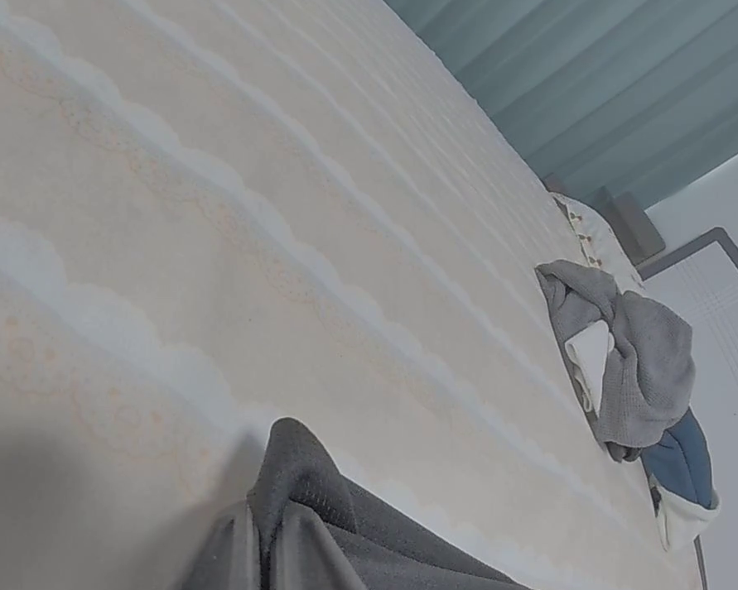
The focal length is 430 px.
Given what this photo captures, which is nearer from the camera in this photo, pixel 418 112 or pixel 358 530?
pixel 358 530

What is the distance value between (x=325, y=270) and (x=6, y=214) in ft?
0.388

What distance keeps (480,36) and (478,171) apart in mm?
973

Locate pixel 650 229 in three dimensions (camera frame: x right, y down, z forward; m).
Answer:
(1.063, -0.234, 1.519)

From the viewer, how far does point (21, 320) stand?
0.074 m

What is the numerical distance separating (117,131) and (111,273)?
5.6 cm

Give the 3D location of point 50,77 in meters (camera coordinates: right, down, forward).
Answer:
(-0.100, -0.073, 0.106)

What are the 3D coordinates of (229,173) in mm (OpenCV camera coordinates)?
(-52, -47, 155)

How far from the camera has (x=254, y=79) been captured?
20.8cm

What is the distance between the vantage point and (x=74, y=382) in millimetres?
79

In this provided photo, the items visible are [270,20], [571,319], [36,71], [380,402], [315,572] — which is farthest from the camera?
[571,319]

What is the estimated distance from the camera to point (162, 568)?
3.01 inches

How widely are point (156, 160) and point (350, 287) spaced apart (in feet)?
0.307

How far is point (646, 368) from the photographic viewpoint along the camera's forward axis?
0.423 meters

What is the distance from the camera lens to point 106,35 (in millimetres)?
135

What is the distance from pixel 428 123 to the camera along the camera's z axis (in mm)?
469

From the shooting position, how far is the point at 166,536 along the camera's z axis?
8.1 centimetres

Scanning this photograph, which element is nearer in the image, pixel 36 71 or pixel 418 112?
pixel 36 71

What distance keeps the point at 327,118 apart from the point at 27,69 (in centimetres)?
17.8

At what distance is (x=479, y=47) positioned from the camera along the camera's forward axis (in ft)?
4.154

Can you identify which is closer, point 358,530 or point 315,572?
point 315,572

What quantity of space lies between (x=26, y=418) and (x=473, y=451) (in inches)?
7.45

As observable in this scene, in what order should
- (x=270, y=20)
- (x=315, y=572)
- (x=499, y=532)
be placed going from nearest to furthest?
(x=315, y=572), (x=499, y=532), (x=270, y=20)
